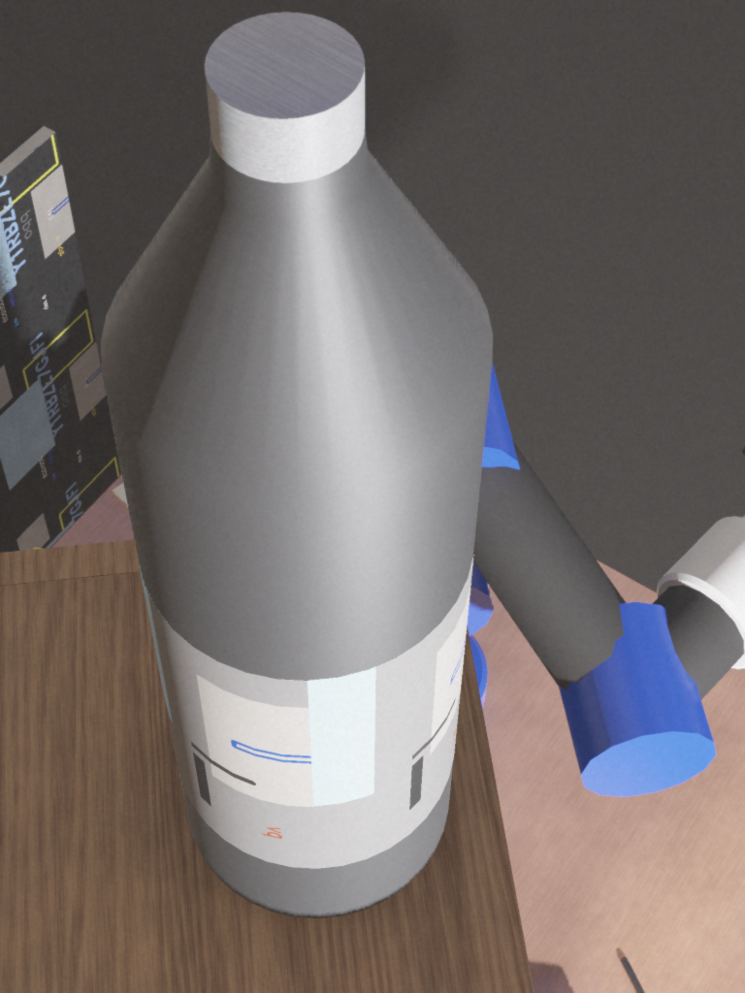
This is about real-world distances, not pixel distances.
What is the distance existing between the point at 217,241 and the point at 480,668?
95.1 cm

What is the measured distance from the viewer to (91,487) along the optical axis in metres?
1.769

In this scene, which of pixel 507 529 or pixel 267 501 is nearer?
pixel 267 501

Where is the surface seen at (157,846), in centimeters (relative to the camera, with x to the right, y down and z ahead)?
(-7.1, 11.5, 56.3)

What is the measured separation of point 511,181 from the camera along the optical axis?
110.83 inches

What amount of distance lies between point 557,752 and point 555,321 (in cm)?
145.4

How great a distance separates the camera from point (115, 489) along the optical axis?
1.398 m

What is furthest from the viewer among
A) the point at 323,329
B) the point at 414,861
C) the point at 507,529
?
the point at 507,529

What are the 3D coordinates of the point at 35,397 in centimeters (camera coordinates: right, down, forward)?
(-31.3, -9.2, 159.2)

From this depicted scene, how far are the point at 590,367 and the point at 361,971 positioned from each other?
2.104 metres

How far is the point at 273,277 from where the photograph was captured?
13.28 inches

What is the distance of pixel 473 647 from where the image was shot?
1.278m

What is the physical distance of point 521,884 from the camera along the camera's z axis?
1206mm

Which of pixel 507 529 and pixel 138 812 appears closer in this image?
pixel 138 812

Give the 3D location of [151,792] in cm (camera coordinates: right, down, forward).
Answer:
(-7.4, 9.9, 57.4)

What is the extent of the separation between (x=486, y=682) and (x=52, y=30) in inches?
83.07

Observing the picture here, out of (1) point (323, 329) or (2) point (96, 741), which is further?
(2) point (96, 741)

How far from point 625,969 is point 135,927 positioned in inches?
27.37

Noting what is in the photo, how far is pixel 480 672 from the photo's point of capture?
49.82 inches

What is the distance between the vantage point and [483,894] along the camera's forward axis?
0.554 meters

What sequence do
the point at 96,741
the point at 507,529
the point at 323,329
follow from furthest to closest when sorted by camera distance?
the point at 507,529 > the point at 96,741 > the point at 323,329

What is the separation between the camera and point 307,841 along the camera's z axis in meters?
0.500

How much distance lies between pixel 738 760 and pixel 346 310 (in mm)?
988
